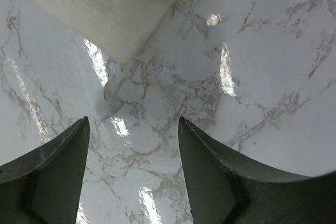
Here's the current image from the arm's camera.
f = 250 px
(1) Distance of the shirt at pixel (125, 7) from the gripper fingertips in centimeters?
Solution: approx. 6.8 cm
